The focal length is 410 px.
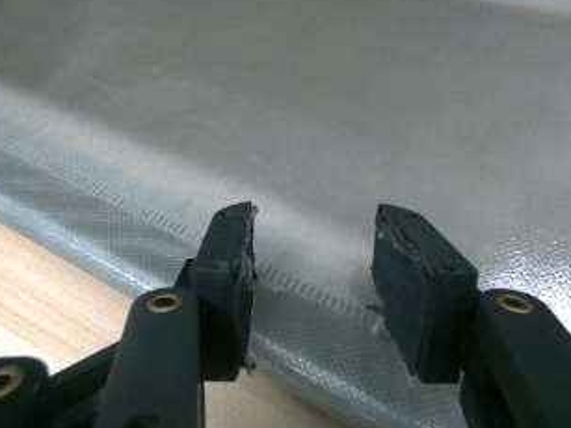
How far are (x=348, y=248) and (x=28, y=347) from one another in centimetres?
9.0

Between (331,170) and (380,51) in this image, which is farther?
(380,51)

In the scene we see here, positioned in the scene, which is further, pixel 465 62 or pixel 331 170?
pixel 465 62

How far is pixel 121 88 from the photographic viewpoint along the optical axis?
161mm

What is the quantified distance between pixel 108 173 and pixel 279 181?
0.185 feet

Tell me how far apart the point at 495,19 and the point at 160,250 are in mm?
163

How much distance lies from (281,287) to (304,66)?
9.9 cm

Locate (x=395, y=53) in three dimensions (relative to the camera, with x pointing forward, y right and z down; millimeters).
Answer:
(162, 44, -65)

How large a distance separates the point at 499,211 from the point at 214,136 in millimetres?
90

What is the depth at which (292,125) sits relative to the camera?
13.7cm

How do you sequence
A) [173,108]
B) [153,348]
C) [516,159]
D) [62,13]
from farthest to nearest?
[62,13]
[173,108]
[516,159]
[153,348]

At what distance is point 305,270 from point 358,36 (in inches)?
4.48

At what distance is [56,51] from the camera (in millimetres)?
176

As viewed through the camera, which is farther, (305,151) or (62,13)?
(62,13)

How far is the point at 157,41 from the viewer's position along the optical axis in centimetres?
17.5

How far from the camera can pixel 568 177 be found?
11.3cm

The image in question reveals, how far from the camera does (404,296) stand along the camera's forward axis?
0.078 meters

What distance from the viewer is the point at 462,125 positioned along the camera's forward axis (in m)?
0.131

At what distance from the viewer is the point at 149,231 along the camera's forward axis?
112 millimetres

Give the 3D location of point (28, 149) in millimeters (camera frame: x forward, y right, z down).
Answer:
(143, -92, -23)

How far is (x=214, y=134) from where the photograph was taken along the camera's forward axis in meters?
0.138

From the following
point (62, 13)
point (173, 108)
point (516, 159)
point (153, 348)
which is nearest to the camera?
point (153, 348)

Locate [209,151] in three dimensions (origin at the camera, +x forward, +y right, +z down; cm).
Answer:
(13.3, -2.5, -2.1)
